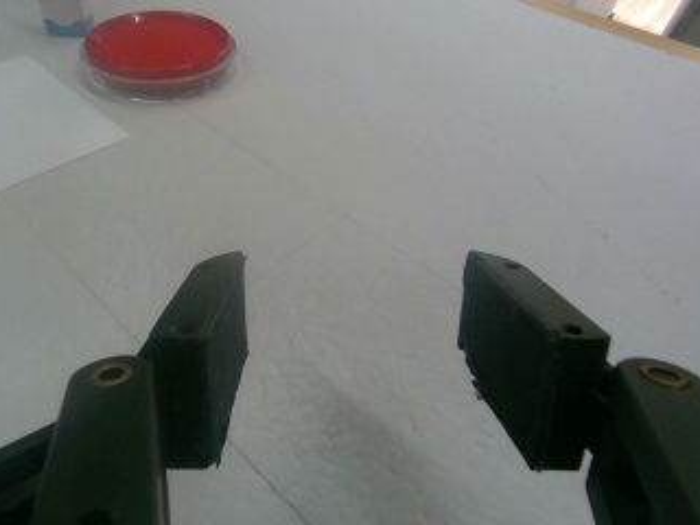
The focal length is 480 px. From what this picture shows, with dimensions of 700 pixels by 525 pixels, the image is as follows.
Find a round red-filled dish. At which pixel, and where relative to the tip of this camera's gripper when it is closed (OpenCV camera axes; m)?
(158, 51), offset (-0.100, -0.117, 0.127)

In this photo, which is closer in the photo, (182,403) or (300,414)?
(182,403)

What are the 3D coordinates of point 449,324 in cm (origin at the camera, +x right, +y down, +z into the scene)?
(3.3, 2.1, 16.2)

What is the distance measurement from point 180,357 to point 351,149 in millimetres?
172

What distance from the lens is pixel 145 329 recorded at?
14.4 centimetres

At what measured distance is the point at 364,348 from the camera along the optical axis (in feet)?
0.495

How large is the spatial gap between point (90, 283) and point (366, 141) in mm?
138

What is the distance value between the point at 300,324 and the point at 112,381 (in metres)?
0.095

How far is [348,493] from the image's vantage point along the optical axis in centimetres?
12.2

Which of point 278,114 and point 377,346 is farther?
point 278,114

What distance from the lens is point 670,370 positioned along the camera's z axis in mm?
69

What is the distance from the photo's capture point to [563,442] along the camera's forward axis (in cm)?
7.5

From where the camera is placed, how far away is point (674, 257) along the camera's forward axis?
20.1cm

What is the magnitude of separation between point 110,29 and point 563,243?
0.251 m

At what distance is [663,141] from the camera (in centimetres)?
26.3

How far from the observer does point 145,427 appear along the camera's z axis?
0.173 ft

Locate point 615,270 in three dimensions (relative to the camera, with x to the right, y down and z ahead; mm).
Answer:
(102, 3, 191)

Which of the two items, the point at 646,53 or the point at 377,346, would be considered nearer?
the point at 377,346
